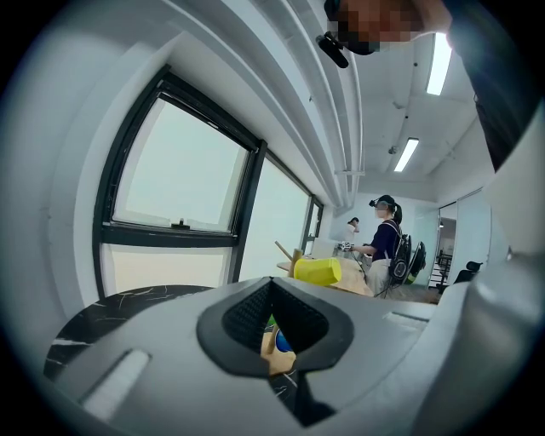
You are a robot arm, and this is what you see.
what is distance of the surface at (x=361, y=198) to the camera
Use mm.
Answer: Depth: 3598 mm.
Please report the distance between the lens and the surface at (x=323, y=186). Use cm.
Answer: I'd estimate 198.6 cm.
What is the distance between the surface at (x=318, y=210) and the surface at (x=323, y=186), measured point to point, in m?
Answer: Somewhere around 1.224 m.
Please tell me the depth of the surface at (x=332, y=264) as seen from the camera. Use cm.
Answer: The camera is 21.3 cm from the surface at (x=332, y=264).
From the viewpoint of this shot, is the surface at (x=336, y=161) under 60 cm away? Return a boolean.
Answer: False
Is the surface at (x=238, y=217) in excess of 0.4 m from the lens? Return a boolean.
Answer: True
